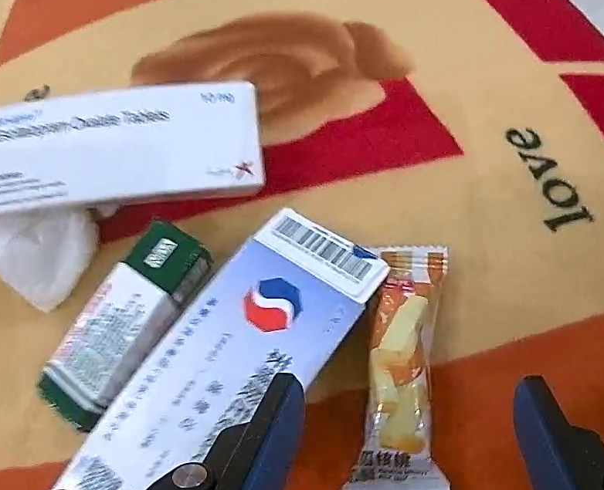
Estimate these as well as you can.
Input: Point to a long blue-and-white carton, then give the depth in centimetres. If it isn't there, say 'NOT_FOUND'.
Output: (230, 363), 14cm
Input: Find the distance between point (359, 99) and the camera. In centimetres, please. Roughly is fine.
Output: Close to 21cm.
Input: Quick one: depth of the patterned blanket at (493, 24)? In centimetres, please. Roughly is fine. If it isn't there, say 'NOT_FOUND'.
Output: 25cm or so.
Input: Where in the image can you see a white tablet box? If it isn't there, say 'NOT_FOUND'.
Output: (106, 147)
Input: How far is point (6, 309) from me, looking through this camera? In centimetres, please. Roughly is fine.
Output: I'd estimate 18cm.
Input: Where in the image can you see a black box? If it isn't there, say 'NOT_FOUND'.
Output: NOT_FOUND
Input: Is there a green-ended carton in view? Write 1 for yes and 0 for no.
Output: 1
